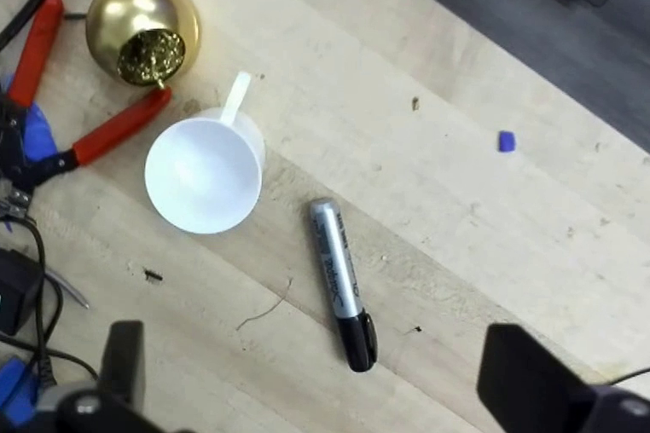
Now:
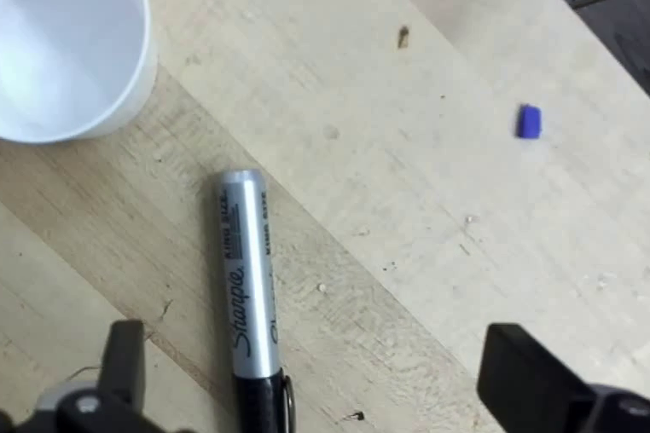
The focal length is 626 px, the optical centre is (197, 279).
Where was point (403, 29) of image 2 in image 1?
[414, 99]
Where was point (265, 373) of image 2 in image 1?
[354, 314]
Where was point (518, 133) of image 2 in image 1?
[500, 149]
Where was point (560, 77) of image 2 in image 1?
[524, 109]
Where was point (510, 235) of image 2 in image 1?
[503, 211]
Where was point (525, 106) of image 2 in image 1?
[502, 132]
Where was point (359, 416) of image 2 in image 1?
[418, 329]
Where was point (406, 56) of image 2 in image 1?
[419, 114]
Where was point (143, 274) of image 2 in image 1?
[274, 264]
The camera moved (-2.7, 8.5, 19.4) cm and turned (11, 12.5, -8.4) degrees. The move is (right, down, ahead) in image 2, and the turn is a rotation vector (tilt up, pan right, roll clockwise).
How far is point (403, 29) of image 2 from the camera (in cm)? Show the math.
In image 1: (414, 99)
Lens distortion: small
Corrected for the turn = (414, 99) rotated by (-11, -12.5, 8.4) degrees = (279, 251)
Shift in y = 251 − 29 = 222 px
Pixels from centre = 251 − 279 = -28 px
Depth = (focal length × move down − pixels from centre × move ahead) / shift = (626 × 8.5 − (-28) × 19.4) / 222 = (5321 − (-543.2)) / 222 = 5864.2 / 222 = 26.4 cm
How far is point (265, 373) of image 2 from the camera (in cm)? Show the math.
In image 1: (354, 314)
Lens distortion: small
Corrected for the turn = (354, 314) rotated by (-11, -12.5, 8.4) degrees = (201, 448)
Shift in y = 448 − 373 = 75 px
Pixels from centre = 448 − 279 = 169 px
Depth = (focal length × move down − pixels from centre × move ahead) / shift = (626 × 8.5 − 169 × 19.4) / 75 = (5321 − 3278.6) / 75 = 2042.4 / 75 = 27.2 cm
